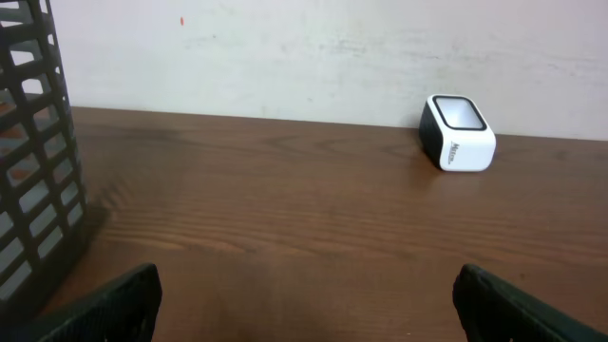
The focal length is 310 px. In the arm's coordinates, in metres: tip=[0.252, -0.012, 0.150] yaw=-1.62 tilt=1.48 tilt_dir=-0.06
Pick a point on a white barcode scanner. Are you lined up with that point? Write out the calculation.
White barcode scanner: pixel (457, 134)
Spot straight below the gripper: below the picture
Offset right in the picture ≈ 0.233 m
Offset up in the picture ≈ 0.357 m
Picture right, in the arm's axes = (cos(yaw), sin(yaw)) = (cos(-1.62), sin(-1.62)) = (-0.049, -0.999)
Picture up, in the arm's axes = (-sin(yaw), cos(yaw)) = (0.999, -0.049)
Move = offset right * picture right + offset up * picture up = 0.233 * (-0.049, -0.999) + 0.357 * (0.999, -0.049) = (0.345, -0.250) m
Target = tip + move = (0.252, -0.012) + (0.345, -0.250) = (0.597, -0.262) m
Length of the move = sqrt(0.345^2 + (-0.250)^2) = 0.426 m
Lined up (within 0.02 m)? 0.426 >= 0.02, so no
